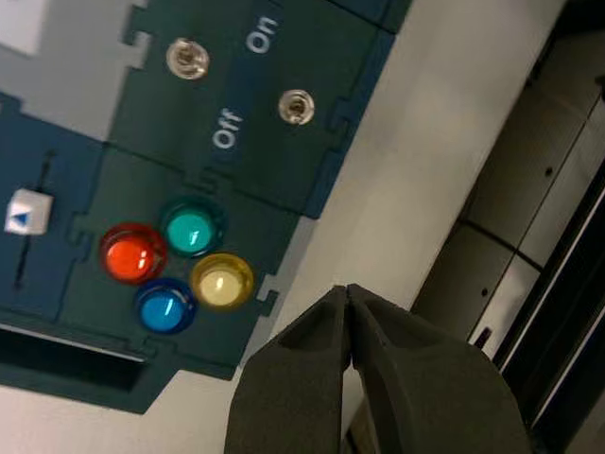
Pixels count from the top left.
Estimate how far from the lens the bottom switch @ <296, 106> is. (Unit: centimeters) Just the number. 20.2
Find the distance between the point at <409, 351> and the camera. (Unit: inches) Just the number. 3.4
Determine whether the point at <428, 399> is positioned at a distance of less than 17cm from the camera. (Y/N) Y.
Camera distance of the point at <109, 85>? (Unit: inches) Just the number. 7.6
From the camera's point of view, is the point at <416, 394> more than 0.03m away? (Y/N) Y.
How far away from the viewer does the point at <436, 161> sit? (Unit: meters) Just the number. 0.309
